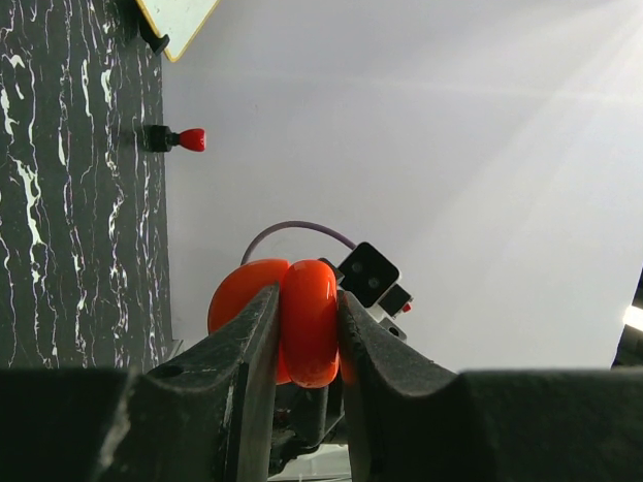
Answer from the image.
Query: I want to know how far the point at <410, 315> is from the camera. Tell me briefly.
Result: Looking through the camera, the point at <410, 315> is about 81.1 cm away.
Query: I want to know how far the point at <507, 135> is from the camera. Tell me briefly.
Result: Looking through the camera, the point at <507, 135> is about 77.4 cm away.
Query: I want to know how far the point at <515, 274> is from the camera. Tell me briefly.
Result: Looking through the camera, the point at <515, 274> is about 82.3 cm away.
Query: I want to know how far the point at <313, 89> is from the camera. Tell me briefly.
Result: Looking through the camera, the point at <313, 89> is about 72.2 cm away.
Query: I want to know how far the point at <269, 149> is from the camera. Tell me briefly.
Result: Looking through the camera, the point at <269, 149> is about 73.0 cm away.
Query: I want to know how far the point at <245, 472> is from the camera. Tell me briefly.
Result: Looking through the camera, the point at <245, 472> is about 7.7 cm away.
